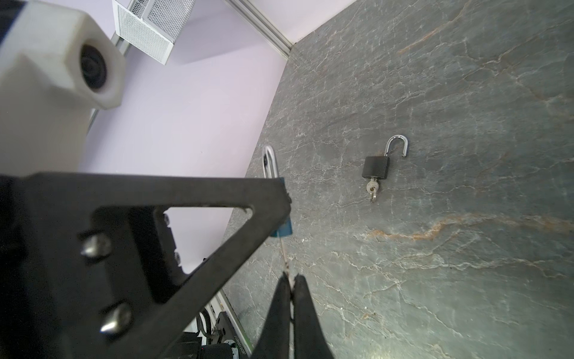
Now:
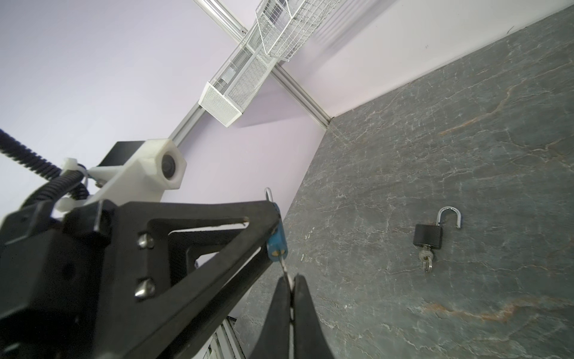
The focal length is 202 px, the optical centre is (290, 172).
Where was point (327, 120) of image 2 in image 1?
[289, 47]
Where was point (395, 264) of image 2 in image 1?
[346, 198]
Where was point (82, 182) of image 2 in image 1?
out of view
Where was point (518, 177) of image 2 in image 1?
[466, 96]
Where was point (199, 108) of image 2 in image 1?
[120, 40]
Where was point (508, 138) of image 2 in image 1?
[464, 50]
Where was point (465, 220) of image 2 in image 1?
[411, 147]
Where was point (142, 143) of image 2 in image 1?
moved
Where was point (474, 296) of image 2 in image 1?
[409, 219]
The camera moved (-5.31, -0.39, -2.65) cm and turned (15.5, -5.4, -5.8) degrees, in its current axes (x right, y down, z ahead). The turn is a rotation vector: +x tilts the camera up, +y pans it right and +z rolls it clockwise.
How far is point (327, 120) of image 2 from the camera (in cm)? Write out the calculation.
Match in image 1: (289, 47)
Lens distortion: small, but non-square pixels can throw off triangulation
Depth by eye ≈ 82.1 cm
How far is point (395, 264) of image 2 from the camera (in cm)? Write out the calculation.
Match in image 1: (346, 198)
Lens distortion: small, but non-square pixels can throw off triangulation
Depth by eye ≈ 30.2 cm
